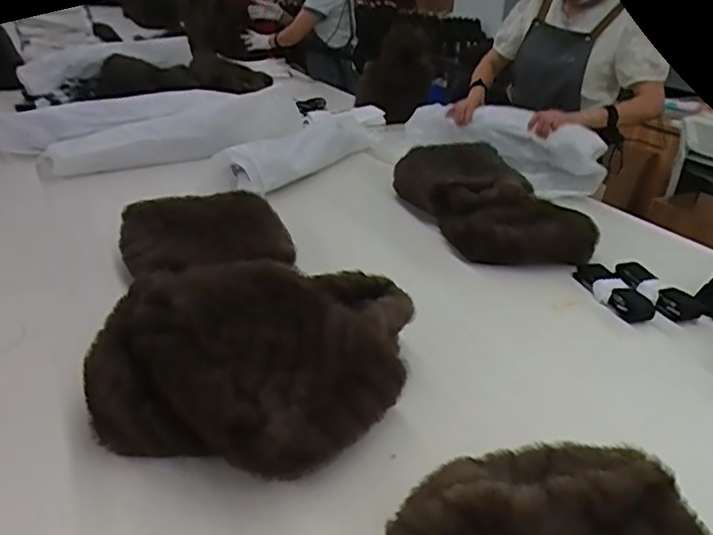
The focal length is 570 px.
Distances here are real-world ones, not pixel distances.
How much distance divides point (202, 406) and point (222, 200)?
0.574 m

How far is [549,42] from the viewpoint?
1.561 metres

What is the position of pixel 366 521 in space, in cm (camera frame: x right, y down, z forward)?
(1.1, 26.9, 60.6)

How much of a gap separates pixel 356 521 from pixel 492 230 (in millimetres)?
638

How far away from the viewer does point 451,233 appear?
3.785 ft

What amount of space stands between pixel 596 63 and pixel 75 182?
135.6 cm

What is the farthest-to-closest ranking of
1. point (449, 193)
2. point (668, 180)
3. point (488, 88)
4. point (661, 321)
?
point (668, 180) > point (488, 88) > point (449, 193) > point (661, 321)

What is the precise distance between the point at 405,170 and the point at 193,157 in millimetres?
565

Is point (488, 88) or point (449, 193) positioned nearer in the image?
point (449, 193)

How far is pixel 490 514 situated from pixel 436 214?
33.93 inches

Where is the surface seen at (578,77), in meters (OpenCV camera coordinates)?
(0.584, -0.499, 1.507)

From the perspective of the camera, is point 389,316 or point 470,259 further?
point 470,259

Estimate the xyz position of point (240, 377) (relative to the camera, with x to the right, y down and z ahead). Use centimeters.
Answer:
(-12.1, 11.4, 59.9)

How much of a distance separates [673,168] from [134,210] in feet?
7.313

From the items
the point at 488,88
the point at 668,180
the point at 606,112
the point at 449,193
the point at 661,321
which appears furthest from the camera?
the point at 668,180

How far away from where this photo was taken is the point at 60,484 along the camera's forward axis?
2.024 feet

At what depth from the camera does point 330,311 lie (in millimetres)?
743

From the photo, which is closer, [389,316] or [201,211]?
[389,316]

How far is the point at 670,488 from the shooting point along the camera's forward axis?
53.2 centimetres

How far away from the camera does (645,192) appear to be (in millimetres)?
2463

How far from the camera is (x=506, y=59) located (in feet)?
5.701

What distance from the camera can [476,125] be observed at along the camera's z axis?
1.555 m

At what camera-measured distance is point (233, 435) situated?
1.822 ft
